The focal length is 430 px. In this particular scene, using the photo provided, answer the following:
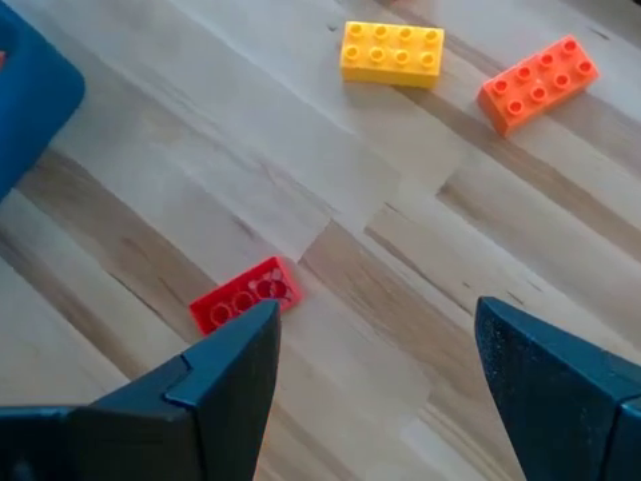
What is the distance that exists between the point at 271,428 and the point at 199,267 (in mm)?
116

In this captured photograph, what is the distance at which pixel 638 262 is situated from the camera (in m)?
0.260

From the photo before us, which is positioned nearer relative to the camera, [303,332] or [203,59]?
[303,332]

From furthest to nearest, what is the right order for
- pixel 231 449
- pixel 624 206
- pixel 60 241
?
1. pixel 60 241
2. pixel 624 206
3. pixel 231 449

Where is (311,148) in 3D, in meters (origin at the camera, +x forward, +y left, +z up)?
(0.300, 0.006, 0.063)

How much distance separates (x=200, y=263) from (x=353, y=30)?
18.6 centimetres

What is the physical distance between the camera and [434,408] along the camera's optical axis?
0.877 feet

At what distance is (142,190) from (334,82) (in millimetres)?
156

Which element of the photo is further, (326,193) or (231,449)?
(326,193)

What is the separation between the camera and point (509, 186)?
0.910 feet

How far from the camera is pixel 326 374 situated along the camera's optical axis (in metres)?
0.280

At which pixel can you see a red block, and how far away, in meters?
(246, 294), 0.271 meters

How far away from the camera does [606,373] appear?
65 millimetres

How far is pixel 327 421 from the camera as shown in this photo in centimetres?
27.6

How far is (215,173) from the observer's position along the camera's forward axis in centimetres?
30.8

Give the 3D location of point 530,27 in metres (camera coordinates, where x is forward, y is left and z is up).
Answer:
(0.288, -0.144, 0.146)

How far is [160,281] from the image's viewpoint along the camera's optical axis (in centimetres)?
30.4

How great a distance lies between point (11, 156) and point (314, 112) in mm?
212
